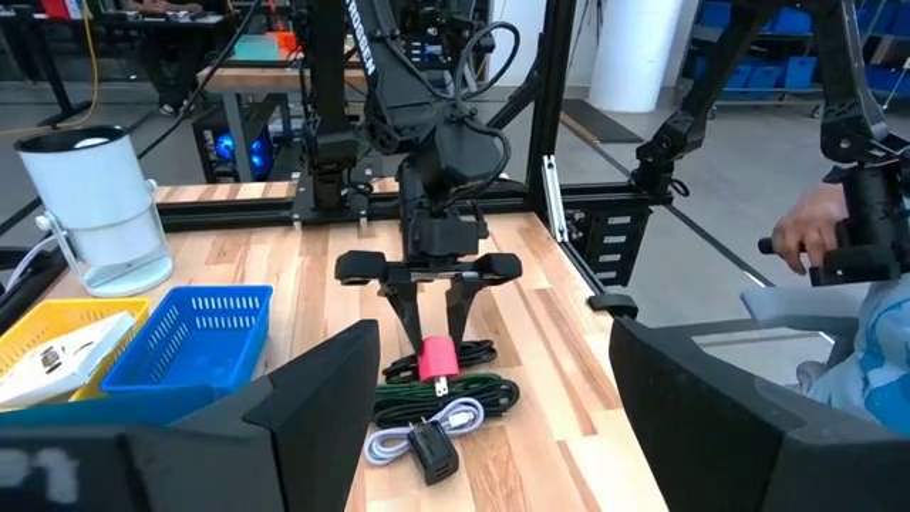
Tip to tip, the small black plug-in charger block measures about 4.6 centimetres.
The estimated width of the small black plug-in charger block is 3.2 centimetres.
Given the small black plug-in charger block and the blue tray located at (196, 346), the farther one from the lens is the blue tray.
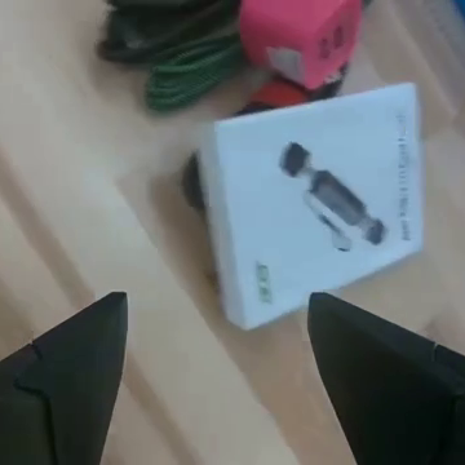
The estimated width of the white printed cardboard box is 8.2 centimetres.
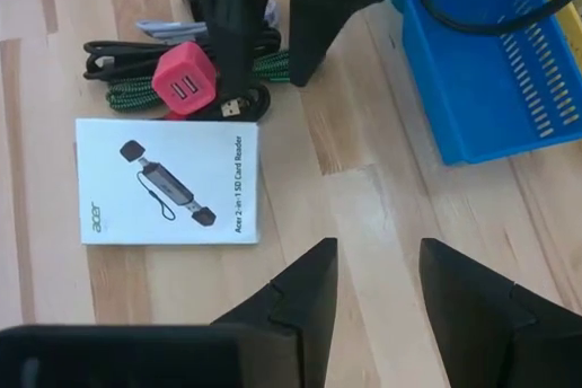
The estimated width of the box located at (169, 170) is 11.5 centimetres.
